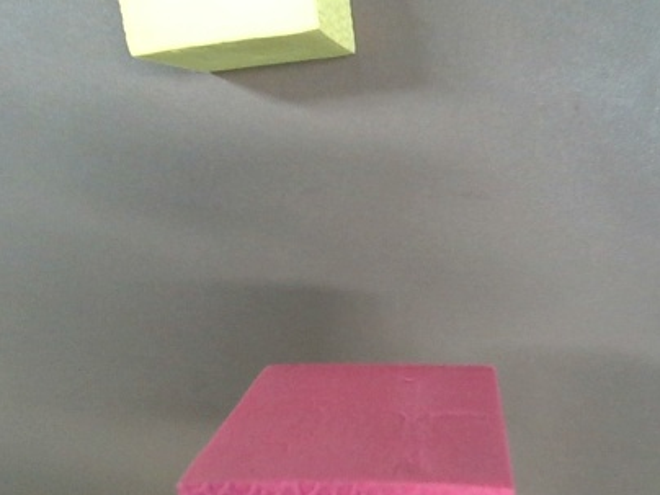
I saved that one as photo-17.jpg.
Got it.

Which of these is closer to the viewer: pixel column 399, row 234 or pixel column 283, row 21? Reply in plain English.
Pretty sure it's pixel column 283, row 21.

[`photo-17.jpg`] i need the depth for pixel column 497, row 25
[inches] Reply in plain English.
Roughly 9.5 inches.

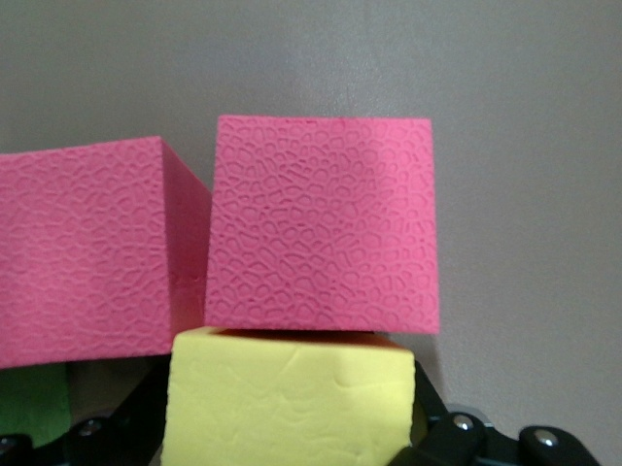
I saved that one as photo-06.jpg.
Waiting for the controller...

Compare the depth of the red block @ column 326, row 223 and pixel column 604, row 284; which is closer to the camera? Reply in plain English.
The red block @ column 326, row 223 is in front.

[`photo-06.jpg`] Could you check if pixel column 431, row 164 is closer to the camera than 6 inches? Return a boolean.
true

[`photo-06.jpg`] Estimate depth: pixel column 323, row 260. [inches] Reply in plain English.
Close to 3.9 inches.

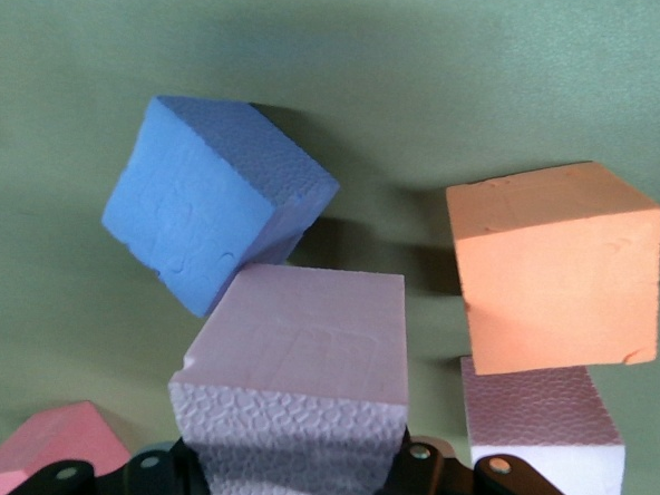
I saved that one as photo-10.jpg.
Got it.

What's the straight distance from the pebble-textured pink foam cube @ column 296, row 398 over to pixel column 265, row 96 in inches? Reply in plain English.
Around 5.4 inches.

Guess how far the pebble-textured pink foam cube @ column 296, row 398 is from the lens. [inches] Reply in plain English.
Looks like 4.2 inches.

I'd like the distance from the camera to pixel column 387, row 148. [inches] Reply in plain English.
About 7.6 inches from the camera.

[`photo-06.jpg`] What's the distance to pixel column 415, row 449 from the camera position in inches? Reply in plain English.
3.4 inches.

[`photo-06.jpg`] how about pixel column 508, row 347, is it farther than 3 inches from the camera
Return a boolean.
true

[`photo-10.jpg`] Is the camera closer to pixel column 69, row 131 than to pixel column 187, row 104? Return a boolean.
false

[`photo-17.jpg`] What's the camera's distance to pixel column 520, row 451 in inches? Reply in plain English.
About 10.5 inches from the camera.

